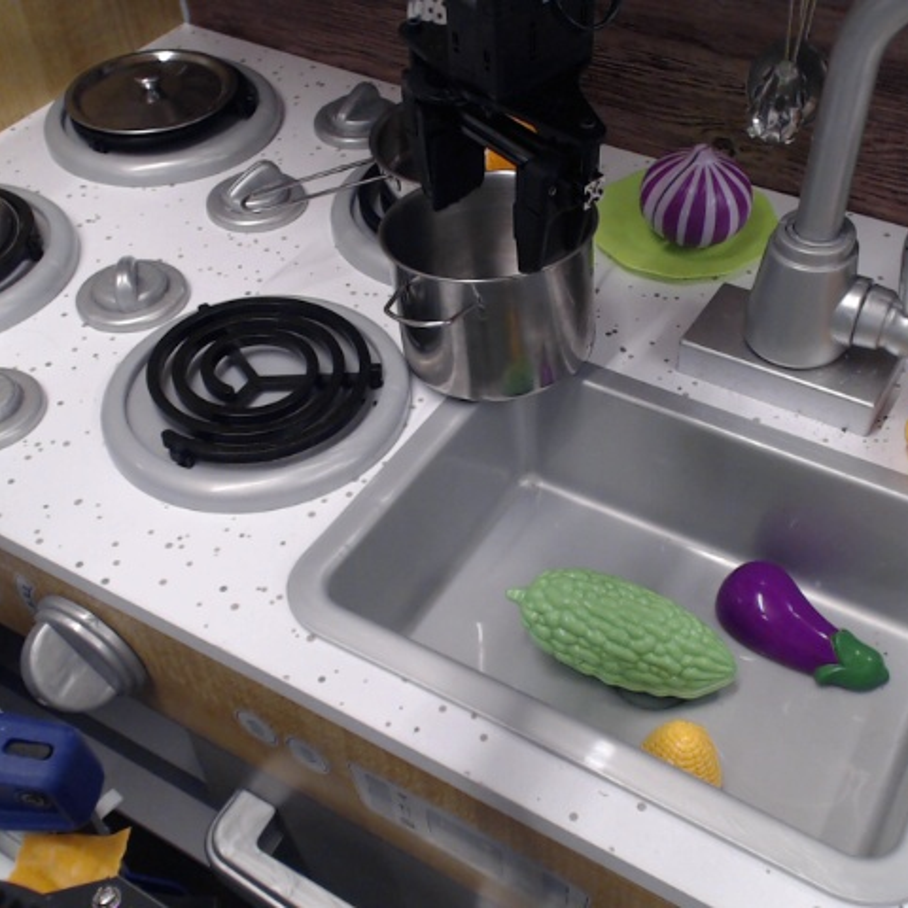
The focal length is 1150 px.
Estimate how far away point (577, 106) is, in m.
0.396
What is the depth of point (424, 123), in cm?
43.5
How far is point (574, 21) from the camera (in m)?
0.399
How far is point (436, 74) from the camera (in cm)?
43.0
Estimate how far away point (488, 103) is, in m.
0.400
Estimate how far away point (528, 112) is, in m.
0.394
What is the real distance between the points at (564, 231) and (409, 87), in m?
0.079
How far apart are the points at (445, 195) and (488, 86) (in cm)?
7.6
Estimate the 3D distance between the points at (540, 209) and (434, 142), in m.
0.065
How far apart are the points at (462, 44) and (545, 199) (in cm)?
5.9
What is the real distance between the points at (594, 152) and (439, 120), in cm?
7.7
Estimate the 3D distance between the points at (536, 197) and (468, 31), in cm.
6.0
